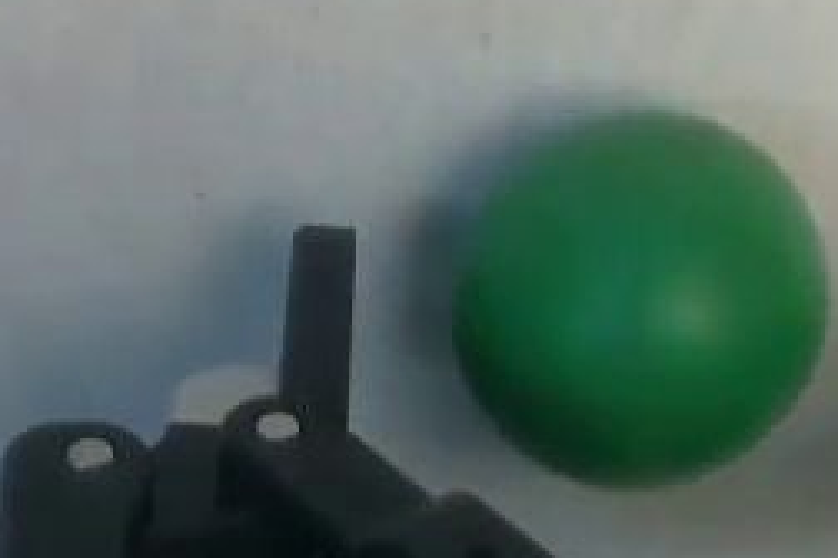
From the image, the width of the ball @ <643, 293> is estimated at 4.2 cm.
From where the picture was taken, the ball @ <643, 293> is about 21.3 cm away.
